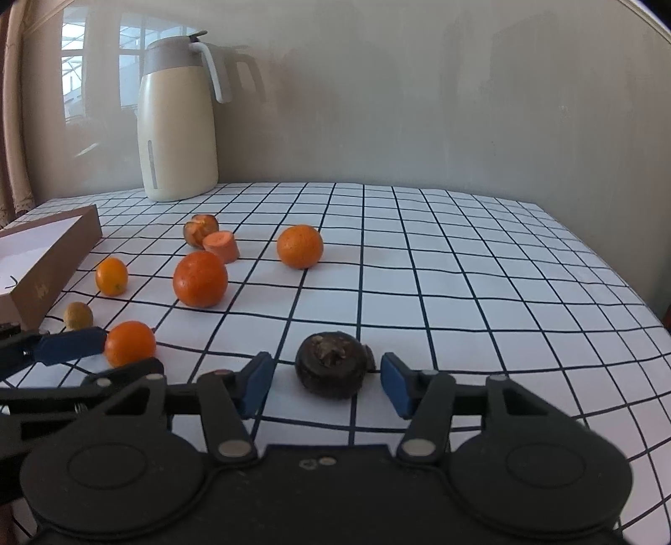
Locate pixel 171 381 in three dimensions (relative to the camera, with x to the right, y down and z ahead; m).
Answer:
(-0.092, 0.056, 0.162)

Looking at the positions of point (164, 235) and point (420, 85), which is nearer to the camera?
point (164, 235)

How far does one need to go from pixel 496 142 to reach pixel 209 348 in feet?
1.751

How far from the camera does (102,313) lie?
0.691 feet

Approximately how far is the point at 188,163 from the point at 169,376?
1.224 ft

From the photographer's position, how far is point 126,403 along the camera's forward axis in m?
0.070

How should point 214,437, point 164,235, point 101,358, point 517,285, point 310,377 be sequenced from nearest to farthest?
point 214,437 → point 310,377 → point 101,358 → point 517,285 → point 164,235

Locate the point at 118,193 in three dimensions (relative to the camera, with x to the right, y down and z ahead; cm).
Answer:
(-43.6, -19.1, 52.1)

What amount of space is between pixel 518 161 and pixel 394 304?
43.8cm

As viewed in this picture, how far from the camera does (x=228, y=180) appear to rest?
536 millimetres

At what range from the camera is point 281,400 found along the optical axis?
0.156 meters

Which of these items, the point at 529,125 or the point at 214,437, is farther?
the point at 529,125

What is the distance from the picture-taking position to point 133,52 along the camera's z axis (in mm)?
398

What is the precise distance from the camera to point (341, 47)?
395 millimetres

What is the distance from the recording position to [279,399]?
15.6cm

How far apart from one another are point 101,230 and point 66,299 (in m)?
0.152

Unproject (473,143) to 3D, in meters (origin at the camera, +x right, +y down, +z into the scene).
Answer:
(0.248, -0.242, 0.454)

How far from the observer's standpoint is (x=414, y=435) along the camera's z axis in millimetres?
61

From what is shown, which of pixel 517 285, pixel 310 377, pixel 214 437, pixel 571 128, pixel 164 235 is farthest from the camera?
pixel 571 128

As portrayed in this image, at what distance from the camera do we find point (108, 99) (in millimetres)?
451

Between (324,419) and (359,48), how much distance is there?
1.683ft

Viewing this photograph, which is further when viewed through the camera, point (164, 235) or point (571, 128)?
point (571, 128)

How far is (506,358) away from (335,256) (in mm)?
174
